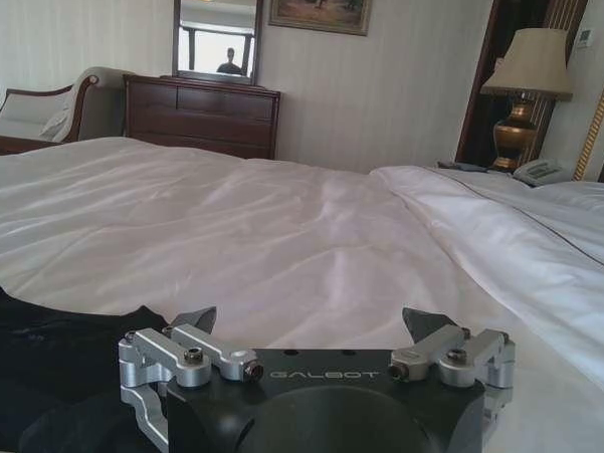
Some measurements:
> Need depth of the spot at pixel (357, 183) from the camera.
1.25 metres.
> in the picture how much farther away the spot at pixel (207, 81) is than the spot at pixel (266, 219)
2.05 metres.
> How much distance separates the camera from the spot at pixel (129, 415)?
0.28 metres.
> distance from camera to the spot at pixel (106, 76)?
2.62 metres.
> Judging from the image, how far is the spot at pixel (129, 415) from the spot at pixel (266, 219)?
0.55 metres.
